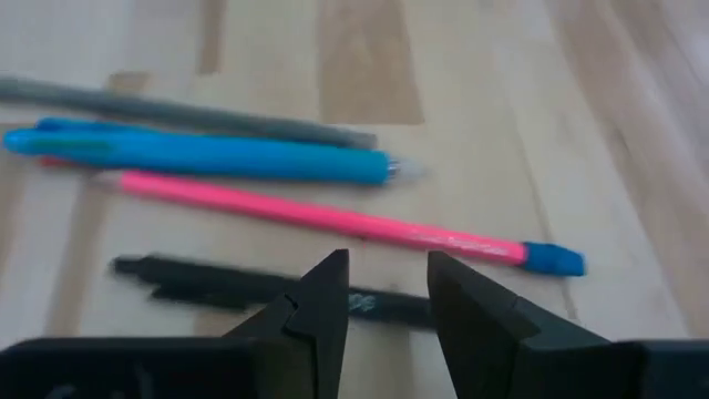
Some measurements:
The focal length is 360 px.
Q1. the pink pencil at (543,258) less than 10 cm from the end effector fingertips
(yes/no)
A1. Yes.

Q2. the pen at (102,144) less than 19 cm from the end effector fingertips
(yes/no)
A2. Yes.

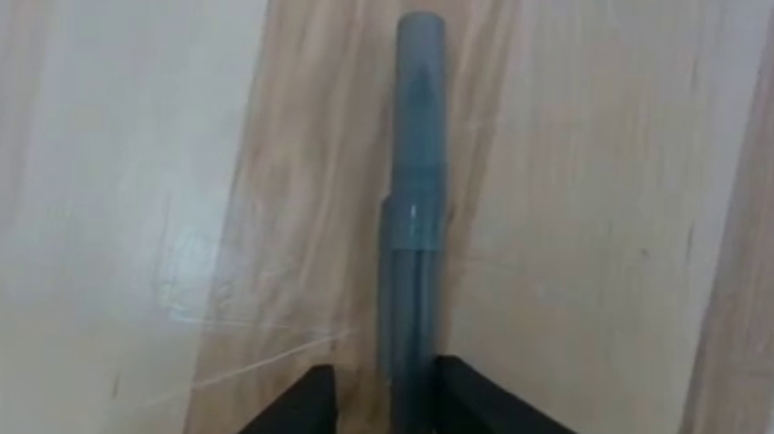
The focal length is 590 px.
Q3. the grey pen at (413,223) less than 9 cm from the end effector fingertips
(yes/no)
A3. Yes.

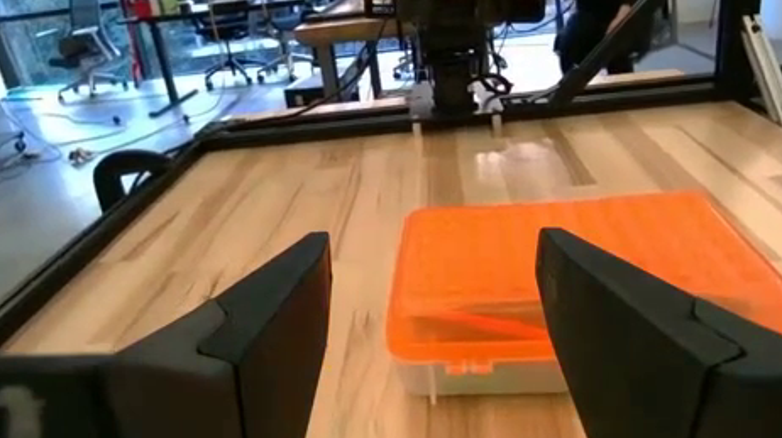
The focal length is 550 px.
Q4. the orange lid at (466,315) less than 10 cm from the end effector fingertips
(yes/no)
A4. No.

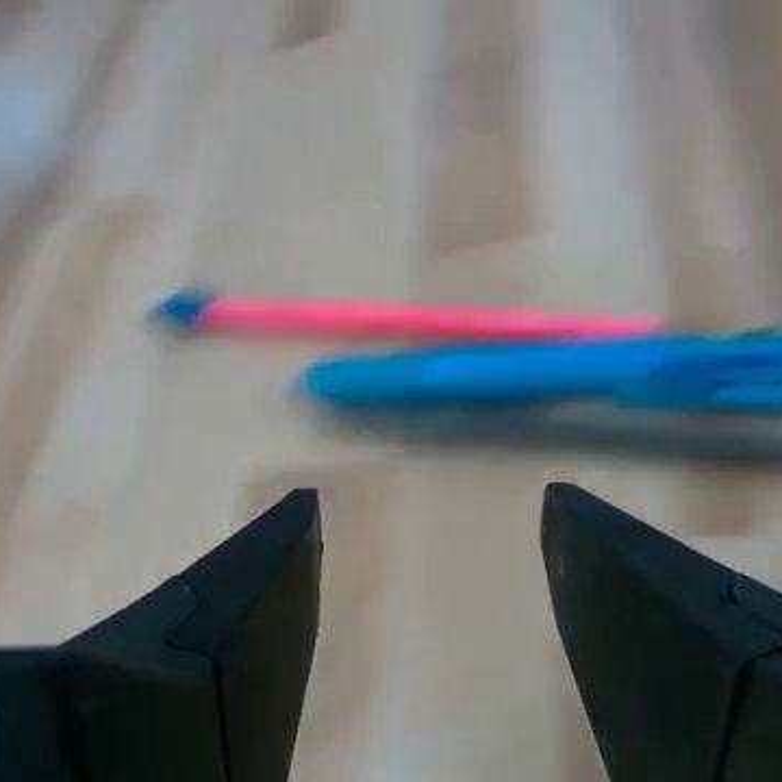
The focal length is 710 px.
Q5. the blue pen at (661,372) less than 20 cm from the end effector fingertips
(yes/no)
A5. Yes.

